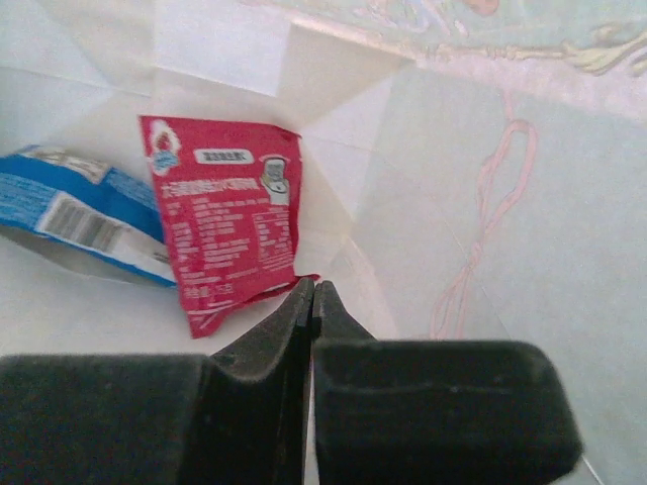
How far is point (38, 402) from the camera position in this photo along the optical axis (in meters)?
0.031

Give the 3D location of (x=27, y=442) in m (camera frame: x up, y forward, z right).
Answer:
(-0.015, 0.029, -0.023)

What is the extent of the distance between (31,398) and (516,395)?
0.039 meters

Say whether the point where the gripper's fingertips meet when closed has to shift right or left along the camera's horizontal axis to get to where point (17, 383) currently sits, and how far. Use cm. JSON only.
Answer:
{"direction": "left", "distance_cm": 2.3}

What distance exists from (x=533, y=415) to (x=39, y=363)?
41 millimetres

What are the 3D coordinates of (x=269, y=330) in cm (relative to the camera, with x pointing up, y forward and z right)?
(-2.1, 9.2, -1.4)

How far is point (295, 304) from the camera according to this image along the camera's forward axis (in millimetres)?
113

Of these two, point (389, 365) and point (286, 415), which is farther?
point (286, 415)

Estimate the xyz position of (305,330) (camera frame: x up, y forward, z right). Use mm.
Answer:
(-21, 93, -6)

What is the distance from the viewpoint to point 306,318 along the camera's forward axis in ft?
0.334

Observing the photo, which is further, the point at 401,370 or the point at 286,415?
the point at 286,415

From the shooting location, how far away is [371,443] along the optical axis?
0.030 meters

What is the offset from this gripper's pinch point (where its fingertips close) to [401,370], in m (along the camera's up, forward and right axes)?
(0.006, -0.116, 0.009)

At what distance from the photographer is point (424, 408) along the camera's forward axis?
0.031 metres

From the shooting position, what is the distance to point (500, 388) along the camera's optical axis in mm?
33

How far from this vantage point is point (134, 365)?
0.109 ft

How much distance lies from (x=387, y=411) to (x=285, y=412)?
0.027 m

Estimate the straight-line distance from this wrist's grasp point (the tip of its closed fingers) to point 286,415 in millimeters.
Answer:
95

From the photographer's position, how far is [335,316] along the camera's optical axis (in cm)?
10.2

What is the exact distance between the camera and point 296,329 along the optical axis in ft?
0.303
